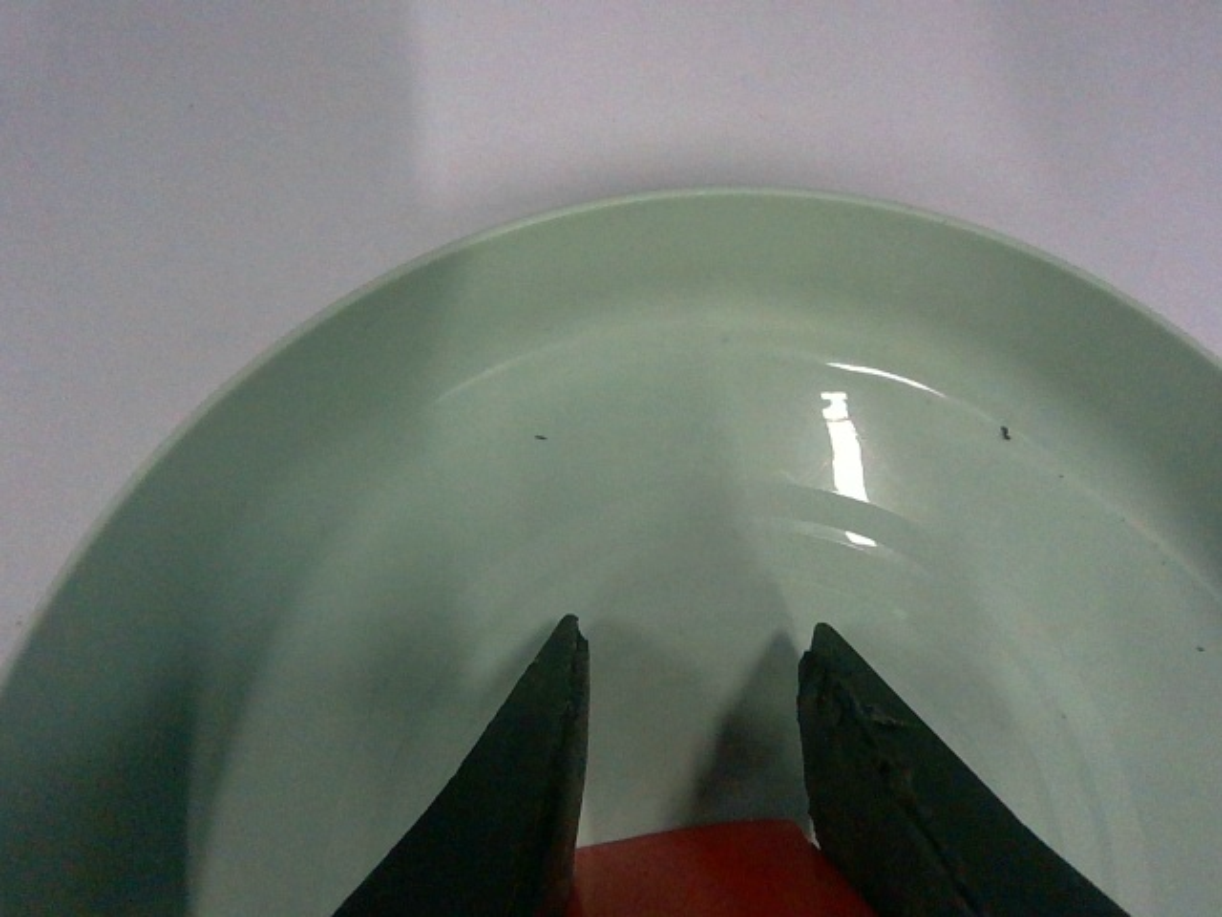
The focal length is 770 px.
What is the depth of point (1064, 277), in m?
0.103
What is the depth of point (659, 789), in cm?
10.1
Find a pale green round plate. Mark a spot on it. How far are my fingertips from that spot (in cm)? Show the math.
Where the fingertips would meet: pixel (686, 650), depth ≈ 10.1 cm
Pale green round plate: pixel (631, 440), depth ≈ 10.8 cm
Forward = object depth − fingertip depth = 10.8 − 10.1 = 0.7 cm
Right of the fingertips ≈ -0.7 cm
Down from the fingertips ≈ -2.8 cm
Total distance = √(forward² + right² + down²) = √(0.7² + (-0.7)² + (-2.8)²) = 3.0 cm
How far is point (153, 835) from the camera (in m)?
0.094
